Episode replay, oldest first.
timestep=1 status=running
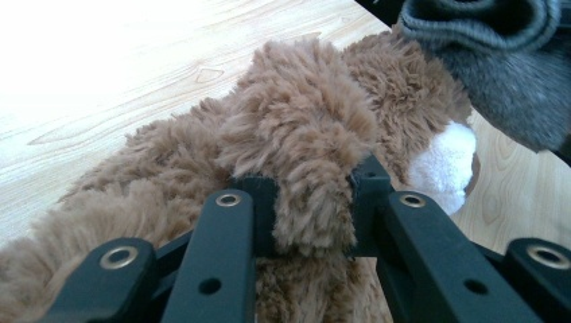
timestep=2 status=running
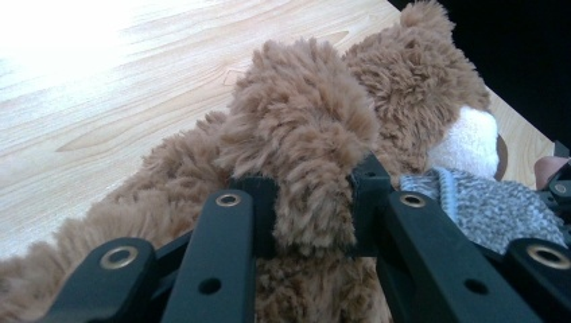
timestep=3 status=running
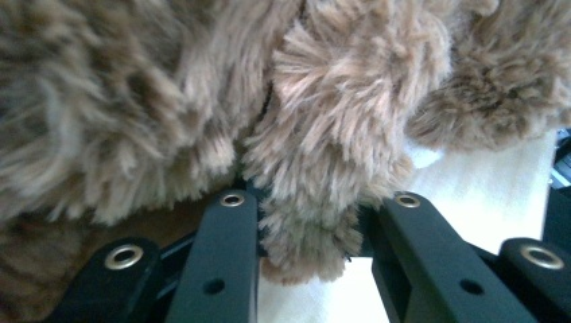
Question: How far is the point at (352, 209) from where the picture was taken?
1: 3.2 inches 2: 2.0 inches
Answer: 1

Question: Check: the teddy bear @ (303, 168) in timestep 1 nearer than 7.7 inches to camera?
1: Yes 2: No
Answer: 1

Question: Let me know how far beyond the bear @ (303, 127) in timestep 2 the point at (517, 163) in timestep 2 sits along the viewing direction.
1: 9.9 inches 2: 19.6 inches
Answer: 1

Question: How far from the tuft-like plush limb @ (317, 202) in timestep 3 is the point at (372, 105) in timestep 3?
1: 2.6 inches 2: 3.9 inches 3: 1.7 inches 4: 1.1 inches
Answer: 4

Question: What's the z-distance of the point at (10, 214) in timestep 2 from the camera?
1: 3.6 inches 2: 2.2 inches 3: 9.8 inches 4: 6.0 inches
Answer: 4

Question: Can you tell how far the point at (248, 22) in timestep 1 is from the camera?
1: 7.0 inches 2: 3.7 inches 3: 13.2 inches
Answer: 3

